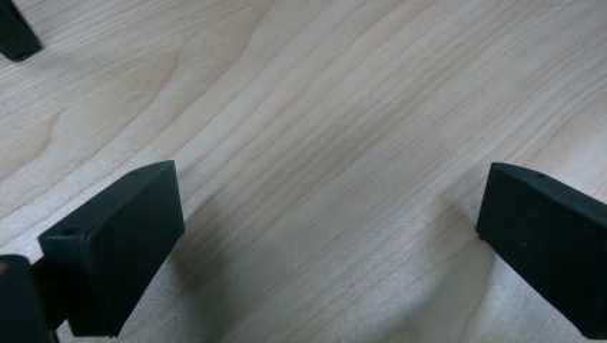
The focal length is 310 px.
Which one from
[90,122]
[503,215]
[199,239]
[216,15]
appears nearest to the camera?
[503,215]

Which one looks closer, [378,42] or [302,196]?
[302,196]

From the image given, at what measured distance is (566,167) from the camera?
4.50 inches

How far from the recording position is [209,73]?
0.441 ft

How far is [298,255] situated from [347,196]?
0.027 metres

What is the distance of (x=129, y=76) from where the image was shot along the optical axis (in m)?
0.134

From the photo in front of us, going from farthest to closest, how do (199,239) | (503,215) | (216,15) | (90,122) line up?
(216,15), (90,122), (199,239), (503,215)

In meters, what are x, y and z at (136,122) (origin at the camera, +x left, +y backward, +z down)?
(0.066, -0.123, -0.020)

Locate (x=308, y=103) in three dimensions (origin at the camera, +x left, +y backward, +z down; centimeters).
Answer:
(-0.3, -12.7, -2.8)

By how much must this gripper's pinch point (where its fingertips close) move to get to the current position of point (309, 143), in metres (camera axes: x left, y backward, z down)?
(0.008, -0.007, -0.017)

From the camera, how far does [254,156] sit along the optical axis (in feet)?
0.383

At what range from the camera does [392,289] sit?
97 millimetres

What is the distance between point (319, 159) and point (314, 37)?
0.064 meters

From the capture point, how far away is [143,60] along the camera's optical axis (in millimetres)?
138

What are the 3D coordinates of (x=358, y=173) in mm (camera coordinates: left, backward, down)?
(-21, -114, 1)

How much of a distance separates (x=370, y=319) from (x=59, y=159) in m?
0.125

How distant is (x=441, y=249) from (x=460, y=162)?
3.5 centimetres

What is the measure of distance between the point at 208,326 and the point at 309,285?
0.107 feet

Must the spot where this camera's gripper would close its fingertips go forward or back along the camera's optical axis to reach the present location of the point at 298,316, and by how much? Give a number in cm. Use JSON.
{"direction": "back", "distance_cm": 1.9}

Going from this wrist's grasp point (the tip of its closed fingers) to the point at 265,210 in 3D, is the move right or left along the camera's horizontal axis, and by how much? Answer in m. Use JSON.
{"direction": "left", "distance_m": 0.023}

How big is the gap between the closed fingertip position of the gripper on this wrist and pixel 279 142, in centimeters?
2.7

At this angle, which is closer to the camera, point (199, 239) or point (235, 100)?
point (199, 239)

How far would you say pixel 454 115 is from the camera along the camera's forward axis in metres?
0.125

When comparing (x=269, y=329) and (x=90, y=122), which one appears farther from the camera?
(x=90, y=122)

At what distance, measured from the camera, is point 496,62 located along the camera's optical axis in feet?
0.450

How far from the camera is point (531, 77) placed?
0.438ft

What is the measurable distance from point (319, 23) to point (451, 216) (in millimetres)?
105
